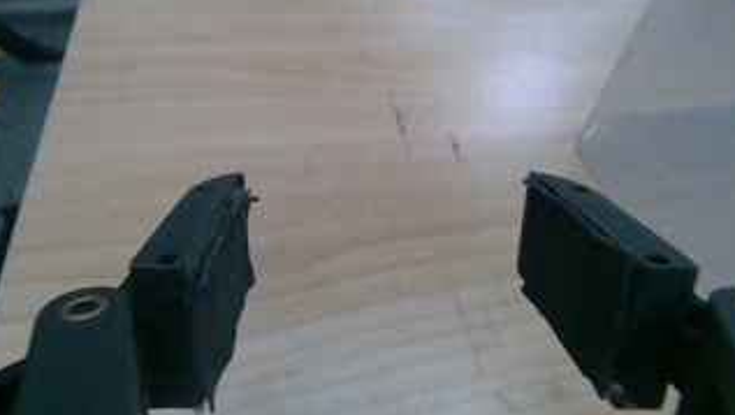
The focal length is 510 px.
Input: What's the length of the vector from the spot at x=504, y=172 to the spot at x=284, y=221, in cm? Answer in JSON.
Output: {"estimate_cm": 9.2}
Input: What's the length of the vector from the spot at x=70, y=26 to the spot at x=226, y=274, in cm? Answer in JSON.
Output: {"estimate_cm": 139.7}
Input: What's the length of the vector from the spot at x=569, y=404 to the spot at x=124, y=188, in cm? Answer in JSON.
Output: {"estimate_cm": 16.7}
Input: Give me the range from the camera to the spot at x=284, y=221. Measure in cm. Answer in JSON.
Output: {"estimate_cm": 18.4}
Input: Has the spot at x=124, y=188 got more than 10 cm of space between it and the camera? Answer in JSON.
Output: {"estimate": true}
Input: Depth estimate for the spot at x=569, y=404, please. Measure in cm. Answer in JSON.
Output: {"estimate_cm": 15.4}
